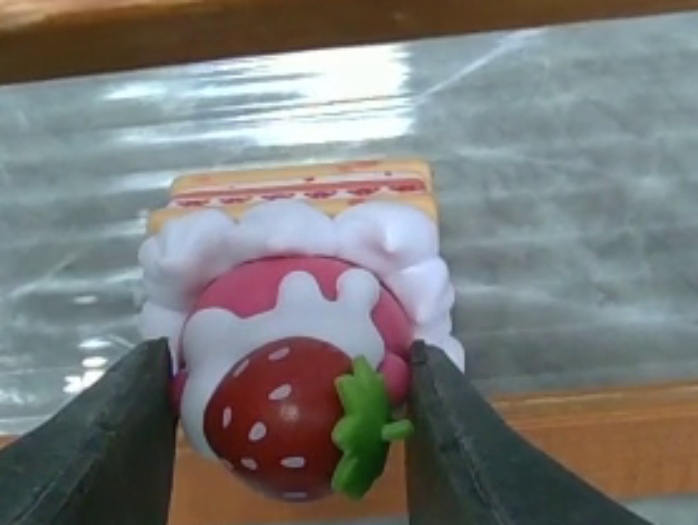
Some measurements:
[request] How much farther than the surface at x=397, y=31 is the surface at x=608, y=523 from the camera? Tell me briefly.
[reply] The surface at x=608, y=523 sits 0.024 m further back.
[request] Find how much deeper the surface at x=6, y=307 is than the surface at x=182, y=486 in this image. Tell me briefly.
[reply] The surface at x=6, y=307 is 0.030 m farther back.
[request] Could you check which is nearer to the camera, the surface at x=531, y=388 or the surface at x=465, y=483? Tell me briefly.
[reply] I'd say the surface at x=465, y=483.
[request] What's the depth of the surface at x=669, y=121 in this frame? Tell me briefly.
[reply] About 0.209 m from the camera.
